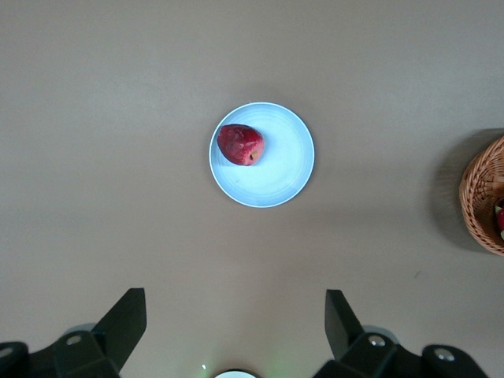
Placing ten identical items end to end, which would make the shorter row: ten of the blue plate near column 266, row 184 or the apple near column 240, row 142?
the apple
Suppose the apple and the blue plate near column 266, row 184 traded containers that were each made to measure. Which would end up with spare room, the blue plate near column 266, row 184 or the apple?
the apple
